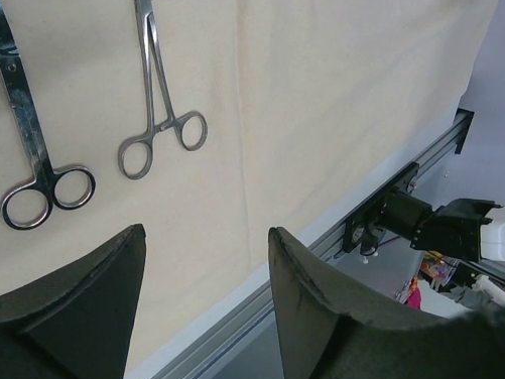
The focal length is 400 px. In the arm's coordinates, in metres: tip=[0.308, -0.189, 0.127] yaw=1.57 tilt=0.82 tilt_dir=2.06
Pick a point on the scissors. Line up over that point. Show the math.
Scissors: pixel (45, 178)
Spot straight below the gripper: (77, 143)
Offset right in the image ≈ -0.021 m
Offset up in the image ≈ -0.014 m
Image right, in the arm's axes = (cos(yaw), sin(yaw)) = (cos(1.57), sin(1.57)) = (0.001, 1.000)
Image up, in the arm's axes = (-sin(yaw), cos(yaw)) = (-1.000, 0.001)
Move = offset right × image right + offset up × image up = -0.021 × (0.001, 1.000) + (-0.014) × (-1.000, 0.001) = (0.014, -0.021) m
Goal = tip + move = (0.308, -0.189) + (0.014, -0.021) = (0.322, -0.210) m
Length of the move = √(0.014² + (-0.021)²) = 0.025 m
Already lined up (within 0.02 m)? 0.025 ≥ 0.02, so no
